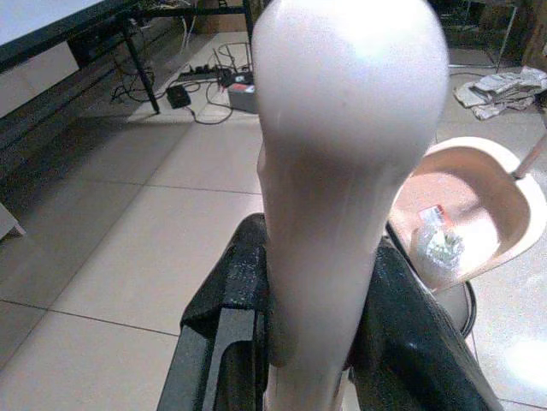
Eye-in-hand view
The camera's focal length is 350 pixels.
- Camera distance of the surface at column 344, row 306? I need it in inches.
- Roughly 2.4 in
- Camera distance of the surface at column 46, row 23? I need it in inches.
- Roughly 19.9 in
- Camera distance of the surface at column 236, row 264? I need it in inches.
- Roughly 2.5 in
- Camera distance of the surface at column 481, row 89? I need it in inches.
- Roughly 55.6 in
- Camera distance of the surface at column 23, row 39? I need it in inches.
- Roughly 18.7 in
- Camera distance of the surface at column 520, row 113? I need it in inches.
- Roughly 53.3 in
